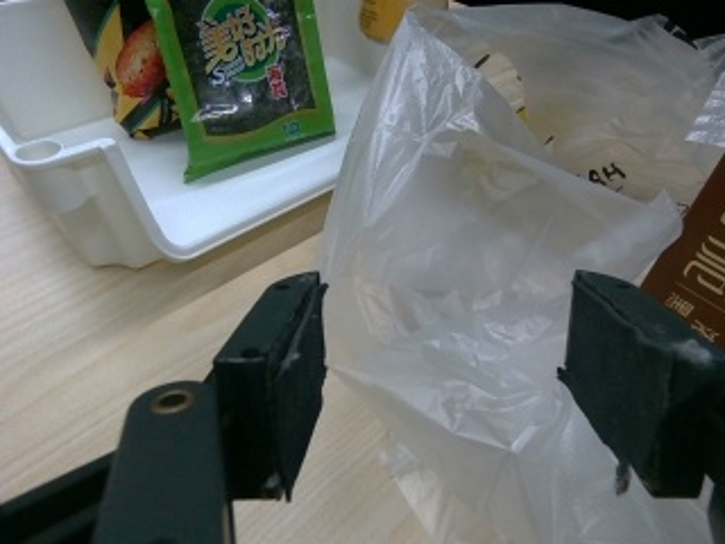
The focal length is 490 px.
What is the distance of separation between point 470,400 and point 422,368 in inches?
0.60

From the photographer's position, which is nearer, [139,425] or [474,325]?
[139,425]

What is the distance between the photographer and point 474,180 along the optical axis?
144 millimetres

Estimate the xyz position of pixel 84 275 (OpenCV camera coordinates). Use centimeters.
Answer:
(-14.4, 0.2, 27.1)

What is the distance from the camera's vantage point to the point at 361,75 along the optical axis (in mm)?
443

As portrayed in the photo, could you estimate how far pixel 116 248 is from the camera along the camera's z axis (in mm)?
253

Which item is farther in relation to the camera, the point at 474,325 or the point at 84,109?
the point at 84,109

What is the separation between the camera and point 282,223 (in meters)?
0.302

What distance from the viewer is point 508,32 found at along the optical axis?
19.6cm

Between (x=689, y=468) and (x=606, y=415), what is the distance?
0.016 m

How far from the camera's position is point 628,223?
13.9 centimetres

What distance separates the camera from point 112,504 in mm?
53

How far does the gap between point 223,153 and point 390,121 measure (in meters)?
0.196

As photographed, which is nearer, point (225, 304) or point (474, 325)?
point (474, 325)

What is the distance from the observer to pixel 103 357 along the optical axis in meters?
0.235

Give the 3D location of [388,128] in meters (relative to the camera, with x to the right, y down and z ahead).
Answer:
(0.008, -0.044, 0.151)

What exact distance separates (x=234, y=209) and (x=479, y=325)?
20.9 cm

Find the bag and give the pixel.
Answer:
(461, 282)
